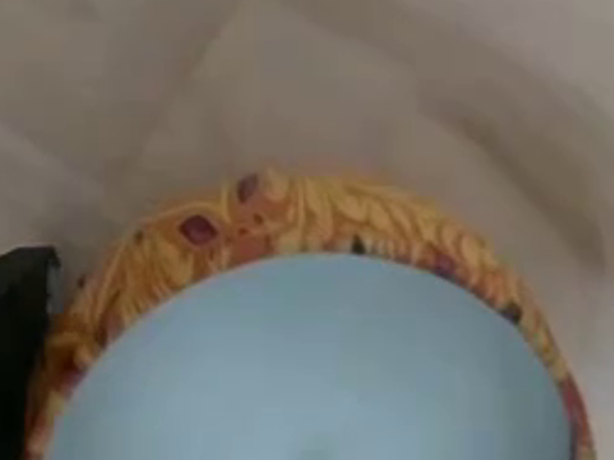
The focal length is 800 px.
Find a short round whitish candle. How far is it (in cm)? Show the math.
Position in the image: (316, 422)
Edges: (64, 411), (563, 411)
Apparent size = 563 − 64 = 499 px
Actual size ≈ 5.6 cm
Depth = focal length × actual size ÷ apparent size = 800 × 5.6 ÷ 499 = 9.0 cm
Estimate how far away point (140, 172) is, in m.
0.107
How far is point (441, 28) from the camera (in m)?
0.106
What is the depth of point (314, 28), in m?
0.104
